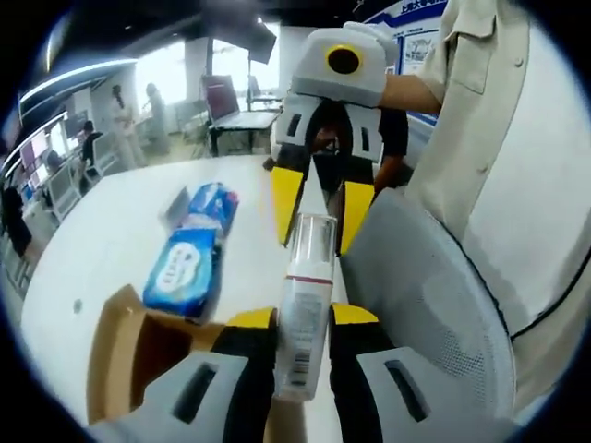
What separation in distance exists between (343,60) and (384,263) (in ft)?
0.917

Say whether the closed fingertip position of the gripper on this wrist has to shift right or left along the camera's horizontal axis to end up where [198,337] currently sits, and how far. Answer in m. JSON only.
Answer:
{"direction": "left", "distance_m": 0.144}

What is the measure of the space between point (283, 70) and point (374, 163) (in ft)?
13.993

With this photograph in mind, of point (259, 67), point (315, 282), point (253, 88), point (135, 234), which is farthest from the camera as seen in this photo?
point (259, 67)

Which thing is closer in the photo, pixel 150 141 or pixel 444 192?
pixel 444 192

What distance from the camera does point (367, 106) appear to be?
0.142 metres

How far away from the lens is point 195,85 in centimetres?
322.1

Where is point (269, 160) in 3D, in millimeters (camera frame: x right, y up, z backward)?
(-114, 203, -636)

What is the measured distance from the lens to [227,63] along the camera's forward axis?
2934 mm

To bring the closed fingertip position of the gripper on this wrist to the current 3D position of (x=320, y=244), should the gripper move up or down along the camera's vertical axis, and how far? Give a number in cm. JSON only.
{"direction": "up", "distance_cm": 3.6}

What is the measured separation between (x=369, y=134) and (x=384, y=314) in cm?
26.8

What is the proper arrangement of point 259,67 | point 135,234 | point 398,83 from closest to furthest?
point 398,83
point 135,234
point 259,67

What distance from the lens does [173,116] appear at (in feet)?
11.360

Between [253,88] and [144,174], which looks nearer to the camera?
[144,174]

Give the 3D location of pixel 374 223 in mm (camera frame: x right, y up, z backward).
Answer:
(119, -7, -308)

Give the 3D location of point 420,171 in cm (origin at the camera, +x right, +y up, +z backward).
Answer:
(18.4, 7.6, -25.8)

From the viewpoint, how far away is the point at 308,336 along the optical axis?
88 mm

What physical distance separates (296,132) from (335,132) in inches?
2.15

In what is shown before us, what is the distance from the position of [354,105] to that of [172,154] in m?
3.794

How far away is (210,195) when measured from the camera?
400 mm

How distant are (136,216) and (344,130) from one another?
1.938 ft

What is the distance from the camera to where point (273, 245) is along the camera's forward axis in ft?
1.237

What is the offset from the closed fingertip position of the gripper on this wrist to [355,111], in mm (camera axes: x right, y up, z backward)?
(47, 142, -19)

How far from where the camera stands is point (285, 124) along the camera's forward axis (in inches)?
5.28

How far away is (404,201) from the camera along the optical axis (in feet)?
0.862

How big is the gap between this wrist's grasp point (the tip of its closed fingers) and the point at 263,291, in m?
0.195

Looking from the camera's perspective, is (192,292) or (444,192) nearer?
(444,192)
